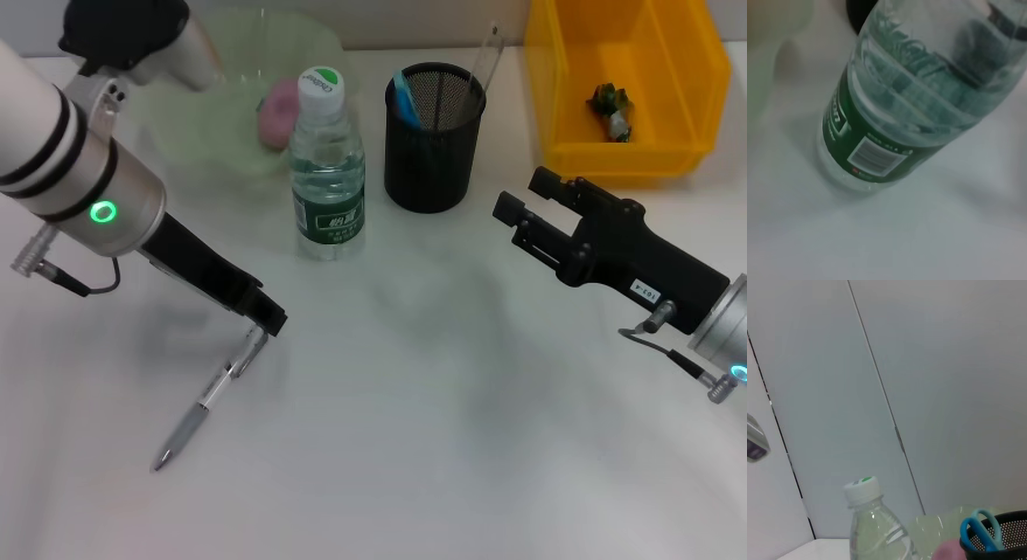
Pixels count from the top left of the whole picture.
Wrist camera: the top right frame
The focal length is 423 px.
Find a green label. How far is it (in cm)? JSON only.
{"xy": [847, 143], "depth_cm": 20.4}
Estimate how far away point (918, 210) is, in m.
0.257
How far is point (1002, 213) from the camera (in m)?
0.270
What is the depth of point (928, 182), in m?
0.264
